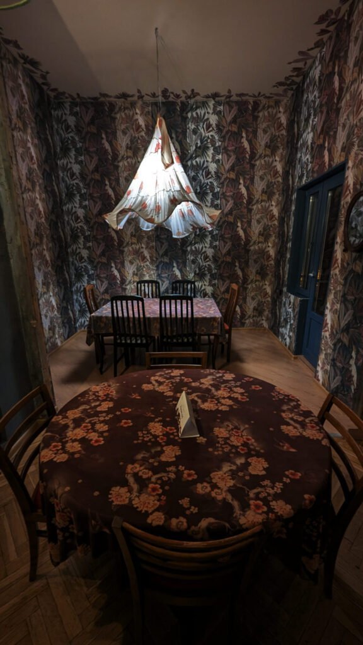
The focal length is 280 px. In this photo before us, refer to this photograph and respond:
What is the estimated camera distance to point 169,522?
0.71 meters

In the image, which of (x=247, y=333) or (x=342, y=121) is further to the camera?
(x=247, y=333)

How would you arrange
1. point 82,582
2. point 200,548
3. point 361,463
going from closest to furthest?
point 200,548 → point 361,463 → point 82,582

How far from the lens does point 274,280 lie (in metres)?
4.48

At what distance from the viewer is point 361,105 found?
2.19 meters

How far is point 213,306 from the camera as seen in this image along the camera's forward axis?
3287 millimetres

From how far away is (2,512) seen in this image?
150 cm

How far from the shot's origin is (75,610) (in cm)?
108

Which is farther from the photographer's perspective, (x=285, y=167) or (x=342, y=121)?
(x=285, y=167)

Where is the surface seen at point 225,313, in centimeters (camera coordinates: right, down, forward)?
(55, -11, 348)

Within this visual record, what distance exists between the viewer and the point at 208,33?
2664mm

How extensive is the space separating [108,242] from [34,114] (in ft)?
5.76

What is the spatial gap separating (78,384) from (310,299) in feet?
9.17

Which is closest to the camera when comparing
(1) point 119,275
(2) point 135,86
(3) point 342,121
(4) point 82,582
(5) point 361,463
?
(5) point 361,463

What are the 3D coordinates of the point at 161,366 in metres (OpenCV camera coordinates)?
(-0.13, 0.27, 1.71)

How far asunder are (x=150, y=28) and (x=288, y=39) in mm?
1359

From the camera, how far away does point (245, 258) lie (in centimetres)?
449

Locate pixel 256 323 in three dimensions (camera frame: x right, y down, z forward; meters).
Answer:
(1.27, 0.02, 4.71)

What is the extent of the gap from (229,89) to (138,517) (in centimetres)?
466

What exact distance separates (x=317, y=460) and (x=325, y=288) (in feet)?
8.59

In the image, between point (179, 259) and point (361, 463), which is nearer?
point (361, 463)

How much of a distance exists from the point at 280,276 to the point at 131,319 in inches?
98.0

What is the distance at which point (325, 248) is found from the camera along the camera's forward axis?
3041 mm
